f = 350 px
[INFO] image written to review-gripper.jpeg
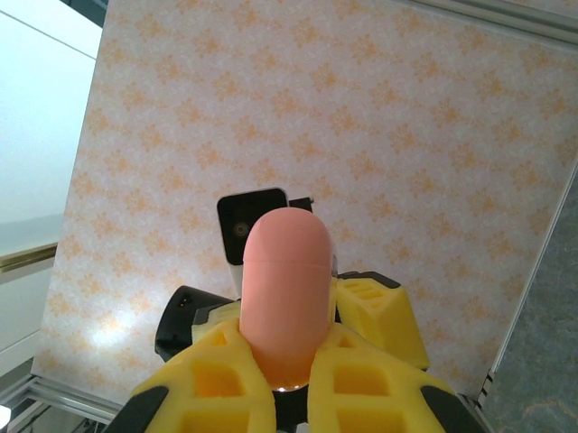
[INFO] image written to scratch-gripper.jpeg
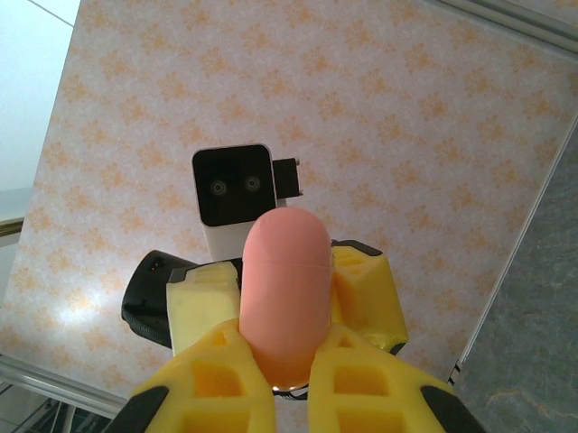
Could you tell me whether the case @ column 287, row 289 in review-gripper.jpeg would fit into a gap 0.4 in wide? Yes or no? no
